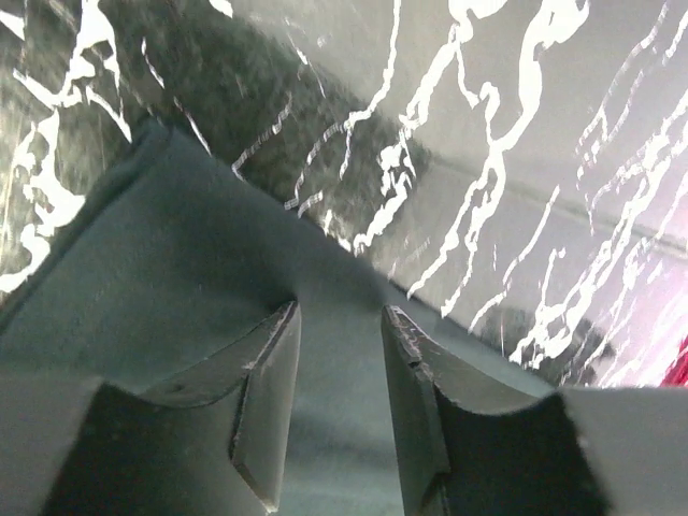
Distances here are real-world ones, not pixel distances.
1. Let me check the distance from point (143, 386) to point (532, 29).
19.3 centimetres
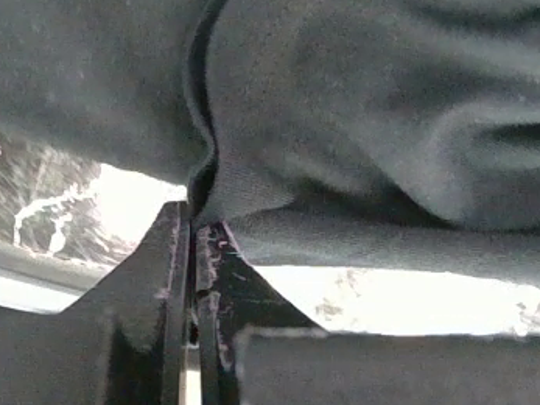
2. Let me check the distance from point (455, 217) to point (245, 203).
5.3 centimetres
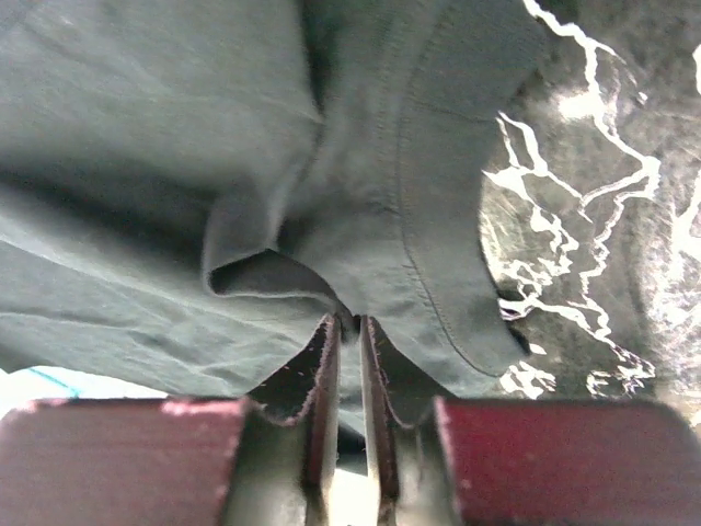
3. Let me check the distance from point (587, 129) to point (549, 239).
4.2 centimetres
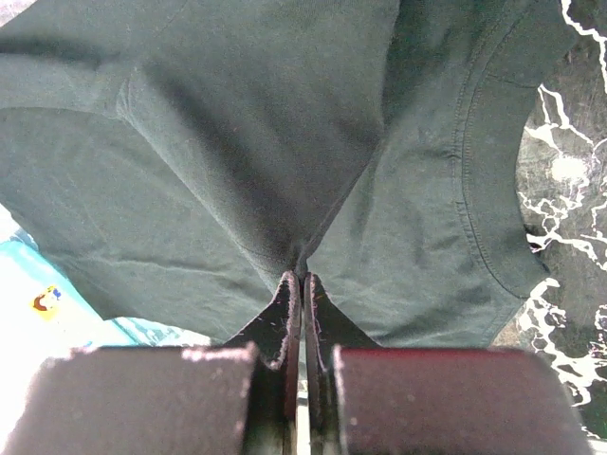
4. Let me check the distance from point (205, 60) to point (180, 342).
48.2 centimetres
